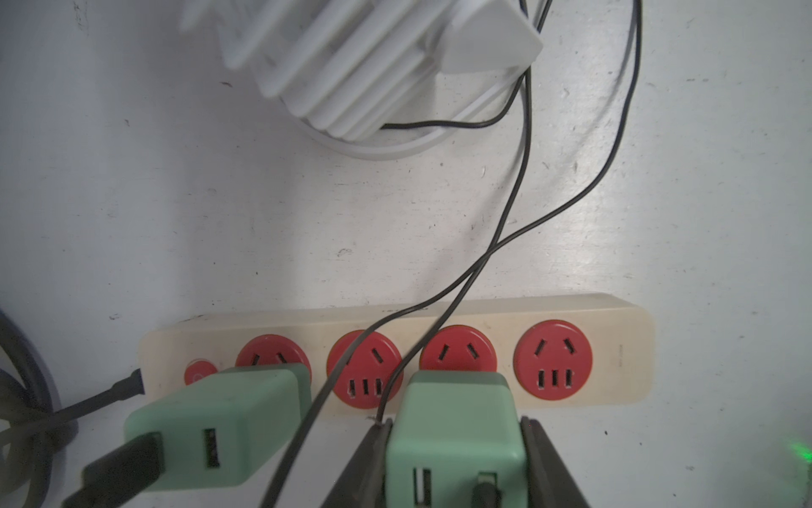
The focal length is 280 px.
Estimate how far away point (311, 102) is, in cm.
6.8
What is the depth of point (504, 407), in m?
0.09
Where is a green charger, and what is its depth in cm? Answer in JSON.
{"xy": [457, 405], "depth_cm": 9.4}
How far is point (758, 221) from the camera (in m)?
0.15
